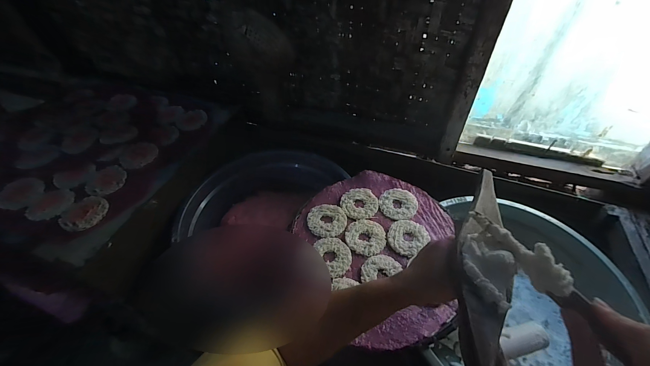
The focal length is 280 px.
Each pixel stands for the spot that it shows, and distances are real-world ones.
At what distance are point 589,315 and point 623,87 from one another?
2.166 metres

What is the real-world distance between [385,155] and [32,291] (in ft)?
3.451

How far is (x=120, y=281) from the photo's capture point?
1.941 feet

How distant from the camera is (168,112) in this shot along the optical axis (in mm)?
742

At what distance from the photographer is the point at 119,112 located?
0.757 meters

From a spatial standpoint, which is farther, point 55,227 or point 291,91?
point 291,91

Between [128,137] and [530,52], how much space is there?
228.7 centimetres

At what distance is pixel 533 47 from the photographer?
1.803 metres

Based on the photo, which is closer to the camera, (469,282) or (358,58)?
(469,282)

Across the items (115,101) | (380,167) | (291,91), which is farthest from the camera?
(380,167)

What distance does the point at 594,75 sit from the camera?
1.702 meters

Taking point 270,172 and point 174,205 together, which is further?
point 270,172

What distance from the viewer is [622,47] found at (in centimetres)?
154.3

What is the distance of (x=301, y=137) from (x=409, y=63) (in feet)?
1.462

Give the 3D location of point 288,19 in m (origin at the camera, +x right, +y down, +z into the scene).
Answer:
(-0.101, -0.449, 0.763)

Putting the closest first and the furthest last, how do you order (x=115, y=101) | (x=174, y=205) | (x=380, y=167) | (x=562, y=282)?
(x=562, y=282) < (x=174, y=205) < (x=115, y=101) < (x=380, y=167)

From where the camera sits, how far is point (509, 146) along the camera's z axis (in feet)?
2.469

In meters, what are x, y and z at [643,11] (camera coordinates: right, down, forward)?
(1.614, -0.867, 1.405)

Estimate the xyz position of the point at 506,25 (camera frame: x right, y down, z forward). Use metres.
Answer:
(1.160, -1.005, 1.771)

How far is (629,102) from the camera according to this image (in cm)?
163.5

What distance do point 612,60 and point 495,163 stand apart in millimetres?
1505

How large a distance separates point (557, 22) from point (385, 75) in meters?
1.626

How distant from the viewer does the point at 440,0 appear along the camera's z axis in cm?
61.5
